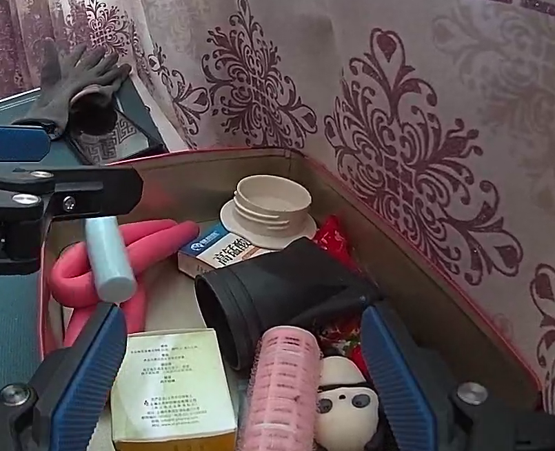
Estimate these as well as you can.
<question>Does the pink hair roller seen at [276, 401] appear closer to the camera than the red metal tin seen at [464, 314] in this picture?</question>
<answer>Yes.</answer>
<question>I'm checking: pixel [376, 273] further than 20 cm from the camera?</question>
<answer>Yes.</answer>
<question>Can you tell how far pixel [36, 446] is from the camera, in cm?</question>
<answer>Roughly 6.1 cm from the viewpoint.</answer>
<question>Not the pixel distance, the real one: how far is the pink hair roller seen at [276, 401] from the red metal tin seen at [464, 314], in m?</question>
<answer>Around 0.100 m.</answer>
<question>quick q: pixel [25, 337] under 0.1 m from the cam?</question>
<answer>No.</answer>
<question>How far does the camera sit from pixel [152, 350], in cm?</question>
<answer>About 15.9 cm.</answer>
